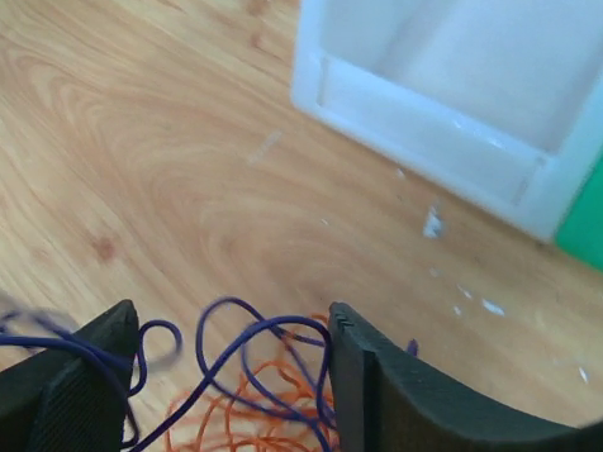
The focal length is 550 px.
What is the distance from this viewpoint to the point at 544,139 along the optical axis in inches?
9.11

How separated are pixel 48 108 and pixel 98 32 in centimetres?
5.9

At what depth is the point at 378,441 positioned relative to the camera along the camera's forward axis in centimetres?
9.1

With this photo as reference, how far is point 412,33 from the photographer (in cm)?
26.6

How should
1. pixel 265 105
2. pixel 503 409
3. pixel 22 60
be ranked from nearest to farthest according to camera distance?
pixel 503 409 < pixel 265 105 < pixel 22 60

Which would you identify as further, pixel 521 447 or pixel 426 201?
pixel 426 201

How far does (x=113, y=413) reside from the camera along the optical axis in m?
0.116

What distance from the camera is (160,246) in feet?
0.925

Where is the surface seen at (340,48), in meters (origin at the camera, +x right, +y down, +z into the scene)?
(0.016, -0.075, 0.235)

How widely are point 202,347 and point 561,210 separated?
0.163 metres

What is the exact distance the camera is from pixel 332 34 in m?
0.226

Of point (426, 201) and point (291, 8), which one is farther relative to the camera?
point (291, 8)

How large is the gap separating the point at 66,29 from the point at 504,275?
1.036 feet

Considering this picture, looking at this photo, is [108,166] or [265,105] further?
[108,166]

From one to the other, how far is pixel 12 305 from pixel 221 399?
14.9cm

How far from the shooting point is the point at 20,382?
0.084 metres

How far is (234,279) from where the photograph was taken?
261 mm

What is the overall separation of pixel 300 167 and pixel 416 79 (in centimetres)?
6.7

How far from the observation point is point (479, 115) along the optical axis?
24.4 cm

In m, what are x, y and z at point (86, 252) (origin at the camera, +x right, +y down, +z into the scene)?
(-0.121, 0.015, 0.297)

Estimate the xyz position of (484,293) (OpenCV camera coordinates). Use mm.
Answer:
(72, 27, 222)

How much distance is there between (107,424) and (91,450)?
1.1 centimetres

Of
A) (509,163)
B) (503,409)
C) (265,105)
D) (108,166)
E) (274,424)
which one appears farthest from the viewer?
(108,166)
